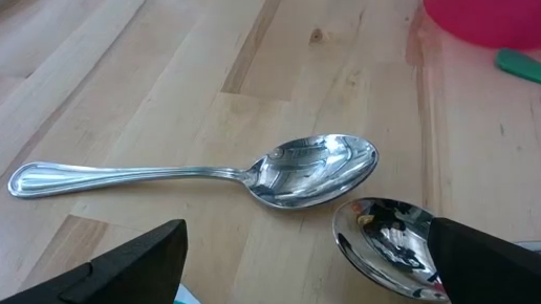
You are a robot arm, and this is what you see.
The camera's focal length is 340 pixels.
Does the green handle fall inside the right half of the frame?
yes

To grab the green handle, should the gripper head right or left in the camera's view?
right

